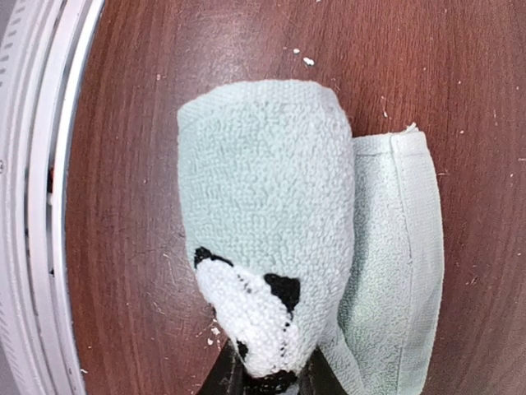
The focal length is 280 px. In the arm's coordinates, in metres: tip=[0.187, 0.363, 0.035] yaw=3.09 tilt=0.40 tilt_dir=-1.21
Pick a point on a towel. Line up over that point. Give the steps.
Towel: at (267, 172)
Where the gripper would land: (271, 345)
Offset right in the picture ≈ 0.004 m
Offset up in the picture ≈ 0.061 m
Picture right, in the arm's axes = (cos(yaw), sin(yaw)) = (cos(3.09), sin(3.09)) = (-0.999, 0.052)
Picture up, in the arm's axes = (-sin(yaw), cos(yaw)) = (-0.052, -0.999)
Move = offset right × picture right + offset up × picture up = 0.004 × (-0.999, 0.052) + 0.061 × (-0.052, -0.999) = (-0.007, -0.061) m
Goal = tip + move = (0.187, 0.363) + (-0.007, -0.061) = (0.180, 0.302) m
Distance to move = √((-0.007)² + (-0.061)²) = 0.061 m
Lined up before the move (within 0.02 m)? 0.061 ≥ 0.02, so no
